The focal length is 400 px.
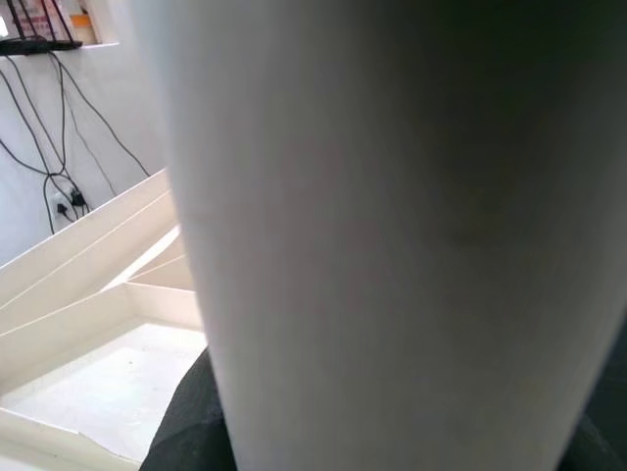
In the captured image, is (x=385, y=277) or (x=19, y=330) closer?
(x=385, y=277)

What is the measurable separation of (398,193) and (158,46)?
3.4cm

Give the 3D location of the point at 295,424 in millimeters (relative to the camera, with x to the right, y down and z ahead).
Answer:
(-3, 31, 63)

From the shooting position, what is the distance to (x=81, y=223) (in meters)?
0.346

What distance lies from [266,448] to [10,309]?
0.274 metres

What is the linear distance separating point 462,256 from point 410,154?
14 millimetres

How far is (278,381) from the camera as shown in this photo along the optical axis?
0.199ft

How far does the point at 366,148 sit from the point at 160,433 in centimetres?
5.7

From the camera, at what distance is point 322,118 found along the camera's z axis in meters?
0.045

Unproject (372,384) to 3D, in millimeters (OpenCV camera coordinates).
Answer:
(8, 22, 57)

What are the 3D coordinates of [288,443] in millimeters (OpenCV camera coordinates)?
(-4, 35, 65)

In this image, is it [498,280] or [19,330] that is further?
[19,330]

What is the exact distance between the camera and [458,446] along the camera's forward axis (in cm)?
6.1

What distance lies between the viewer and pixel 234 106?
47 mm

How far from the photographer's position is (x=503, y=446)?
0.062 meters

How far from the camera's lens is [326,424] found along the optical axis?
0.062 meters

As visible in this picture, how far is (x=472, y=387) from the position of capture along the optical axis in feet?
0.185

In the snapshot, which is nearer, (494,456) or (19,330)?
(494,456)

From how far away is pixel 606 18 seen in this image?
1.60 inches
